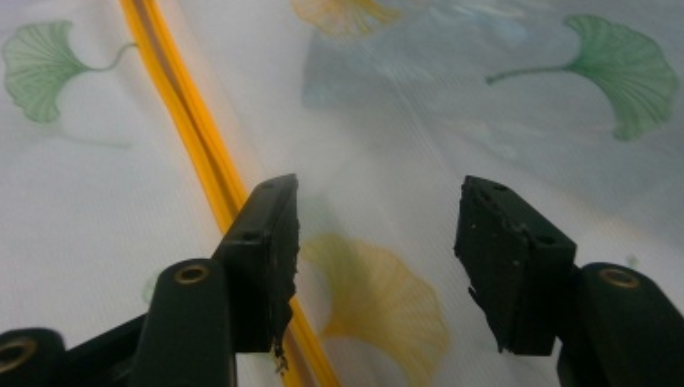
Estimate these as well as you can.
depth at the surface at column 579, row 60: 178 millimeters
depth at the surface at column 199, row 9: 183 millimeters
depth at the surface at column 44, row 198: 143 millimeters
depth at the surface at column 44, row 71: 165 millimeters
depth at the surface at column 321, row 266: 136 millimeters
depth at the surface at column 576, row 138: 161 millimeters
